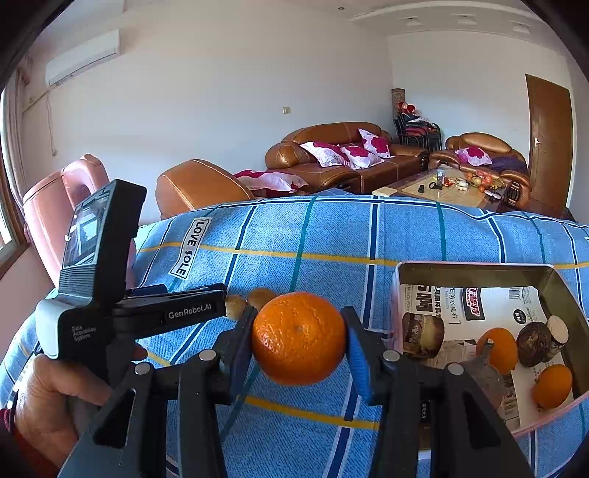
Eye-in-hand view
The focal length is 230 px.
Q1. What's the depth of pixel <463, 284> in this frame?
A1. 175 millimeters.

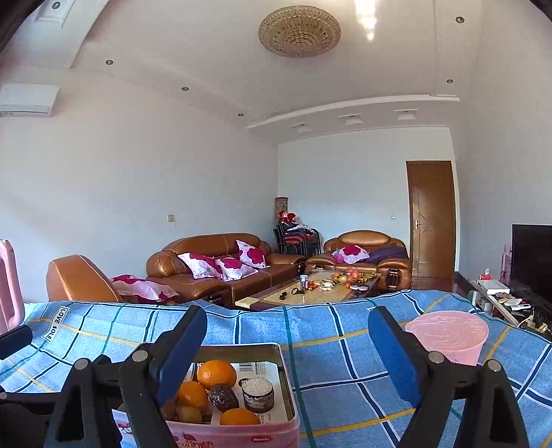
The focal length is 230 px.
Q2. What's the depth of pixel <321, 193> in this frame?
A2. 4437 millimeters.

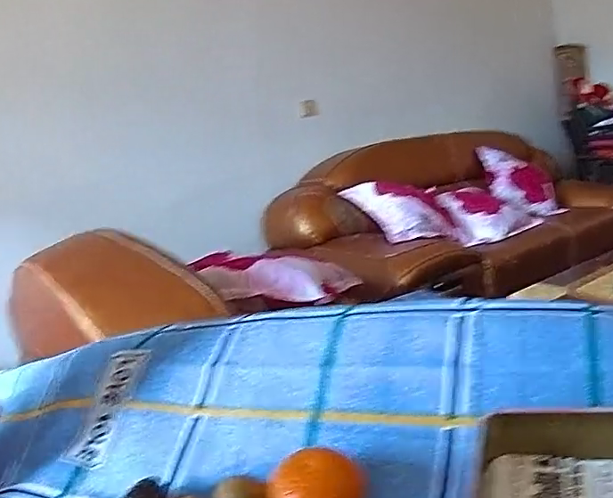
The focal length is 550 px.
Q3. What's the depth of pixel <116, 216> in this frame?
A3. 2283 millimeters.

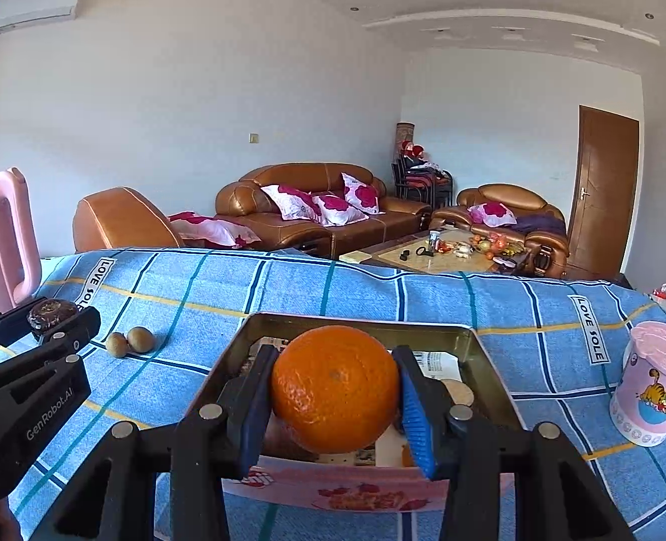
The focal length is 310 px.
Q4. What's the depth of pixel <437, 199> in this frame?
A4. 3714 millimeters.

